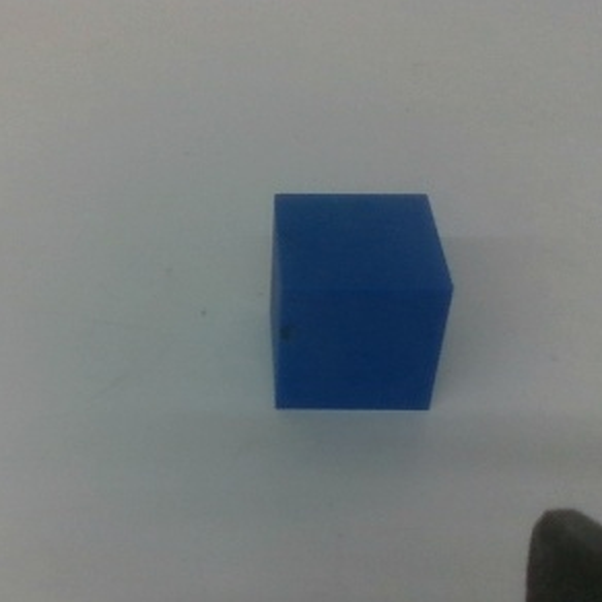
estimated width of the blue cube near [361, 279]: 49 millimeters
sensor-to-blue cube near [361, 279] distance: 258 millimeters
